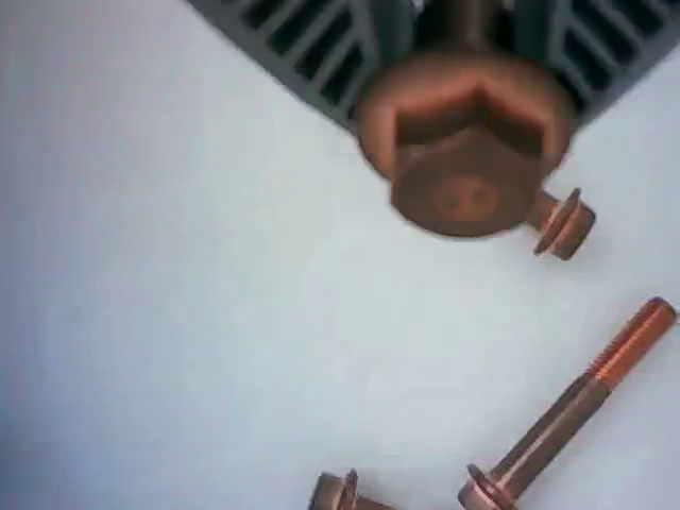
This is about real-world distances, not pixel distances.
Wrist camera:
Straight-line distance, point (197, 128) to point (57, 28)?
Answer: It's about 2.4in.
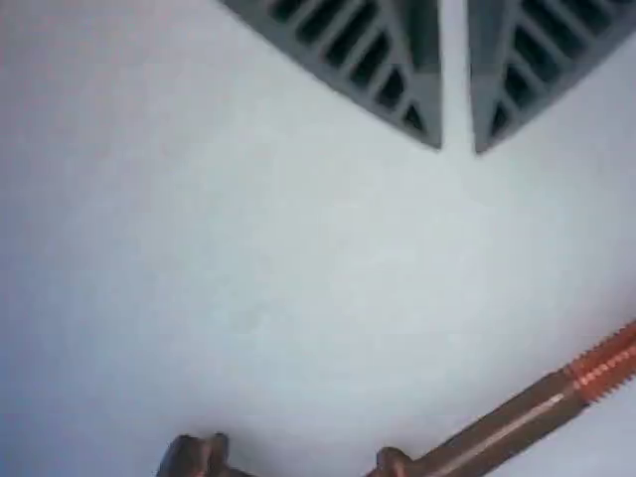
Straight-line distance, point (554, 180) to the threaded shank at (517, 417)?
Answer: It's about 1.1in.
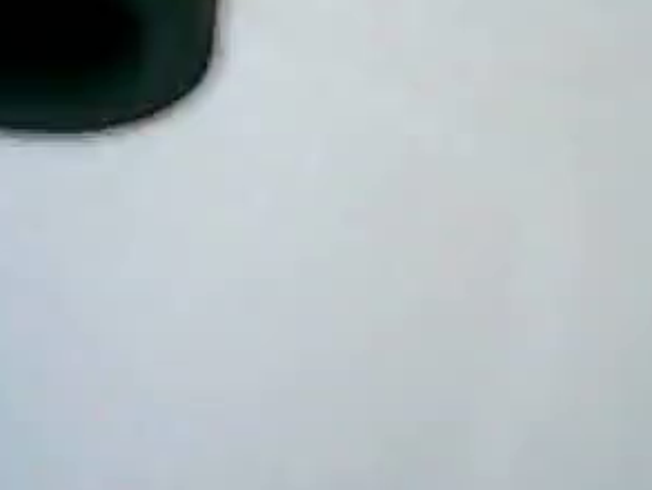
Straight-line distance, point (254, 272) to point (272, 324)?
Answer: It's about 0.3in.
